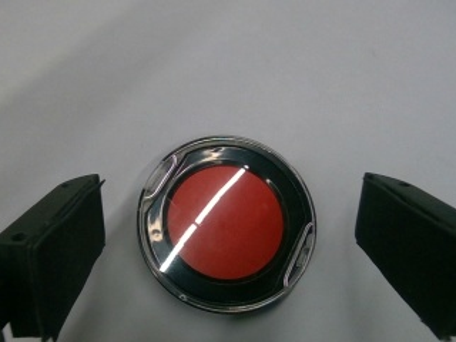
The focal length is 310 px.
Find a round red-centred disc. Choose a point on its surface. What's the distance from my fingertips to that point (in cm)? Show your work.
Where the fingertips would meet: pixel (224, 191), depth ≈ 11.4 cm
Round red-centred disc: pixel (224, 214), depth ≈ 10.8 cm
Forward = object depth - fingertip depth = 10.8 - 11.4 = -0.6 cm
Right of the fingertips ≈ -0.1 cm
Down from the fingertips ≈ 0.8 cm
Straight-line distance = √(forward² + right² + down²) = √((-0.6)² + (-0.1)² + 0.8²) = 1.0 cm
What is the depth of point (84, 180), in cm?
8.6
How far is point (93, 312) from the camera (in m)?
0.099
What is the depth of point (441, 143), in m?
0.133
